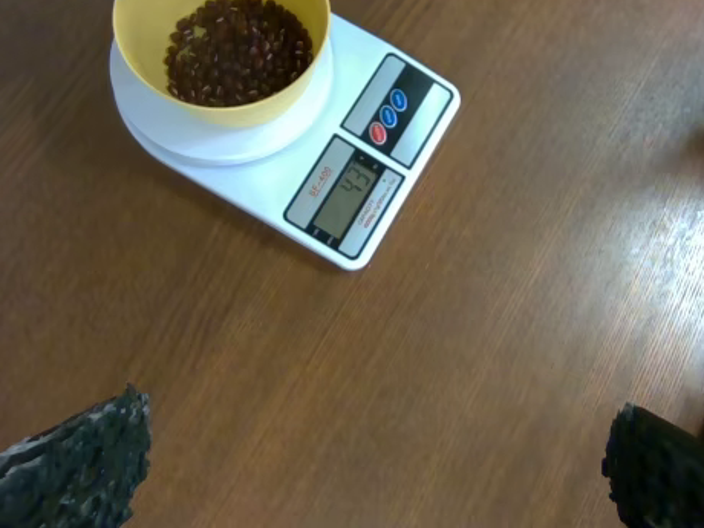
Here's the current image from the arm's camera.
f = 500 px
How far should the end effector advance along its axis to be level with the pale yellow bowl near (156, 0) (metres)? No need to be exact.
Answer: Roughly 0.26 m
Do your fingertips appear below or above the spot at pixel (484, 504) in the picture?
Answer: Above
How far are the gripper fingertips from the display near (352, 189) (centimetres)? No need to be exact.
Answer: Roughly 25 cm
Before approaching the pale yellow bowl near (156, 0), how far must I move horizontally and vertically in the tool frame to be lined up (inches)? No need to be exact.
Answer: 5 in left / 3 in up
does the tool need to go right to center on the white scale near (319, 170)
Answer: No
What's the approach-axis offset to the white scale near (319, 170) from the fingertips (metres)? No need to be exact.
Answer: Roughly 0.25 m
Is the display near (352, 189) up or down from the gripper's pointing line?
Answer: Down
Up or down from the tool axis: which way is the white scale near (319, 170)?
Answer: Down
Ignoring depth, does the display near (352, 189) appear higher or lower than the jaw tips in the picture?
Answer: Higher
